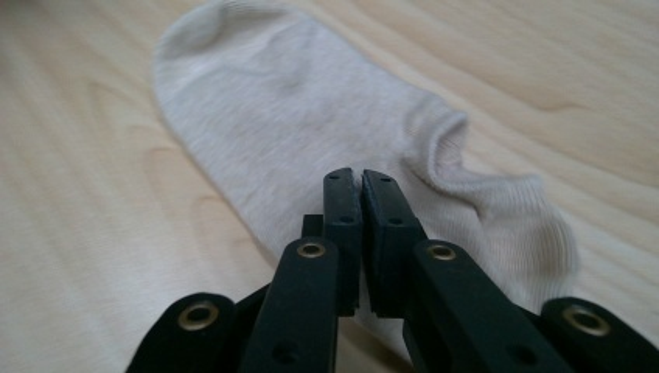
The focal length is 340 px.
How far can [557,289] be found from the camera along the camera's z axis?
0.283 feet

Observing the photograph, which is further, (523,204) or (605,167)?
(605,167)

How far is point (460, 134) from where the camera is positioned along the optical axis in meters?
0.119

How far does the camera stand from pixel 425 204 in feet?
0.320

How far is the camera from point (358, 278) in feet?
0.252

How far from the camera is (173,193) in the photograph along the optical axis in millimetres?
119

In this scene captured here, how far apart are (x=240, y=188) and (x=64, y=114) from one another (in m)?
0.092

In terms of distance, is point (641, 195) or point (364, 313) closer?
point (364, 313)

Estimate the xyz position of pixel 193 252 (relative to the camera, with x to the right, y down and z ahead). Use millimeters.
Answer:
(-44, 22, 110)

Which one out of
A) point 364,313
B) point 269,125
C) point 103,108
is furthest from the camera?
point 103,108

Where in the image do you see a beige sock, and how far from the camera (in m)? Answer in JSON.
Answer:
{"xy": [311, 140], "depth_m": 0.109}

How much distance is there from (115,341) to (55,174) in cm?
6.7

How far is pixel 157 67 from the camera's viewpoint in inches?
5.61

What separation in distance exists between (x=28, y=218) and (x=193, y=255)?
0.202 ft

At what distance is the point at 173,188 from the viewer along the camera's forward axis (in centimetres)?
12.0

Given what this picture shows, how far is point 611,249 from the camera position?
0.107 metres

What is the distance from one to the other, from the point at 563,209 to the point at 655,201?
32 millimetres

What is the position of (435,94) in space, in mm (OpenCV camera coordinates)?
(43, -37, 135)
